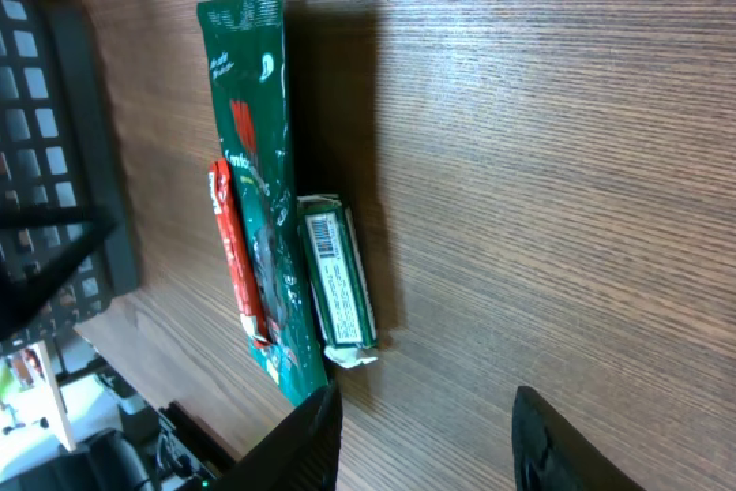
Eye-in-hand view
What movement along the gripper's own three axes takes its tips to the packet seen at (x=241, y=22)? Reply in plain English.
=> 0.104 m to the left, 0.082 m up and 0.199 m forward to reach the packet seen at (x=241, y=22).
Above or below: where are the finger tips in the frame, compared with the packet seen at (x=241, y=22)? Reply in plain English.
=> In the frame, the finger tips are below the packet seen at (x=241, y=22).
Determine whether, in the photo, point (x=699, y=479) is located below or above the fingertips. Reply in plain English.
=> Point (x=699, y=479) appears below the fingertips in the photo.
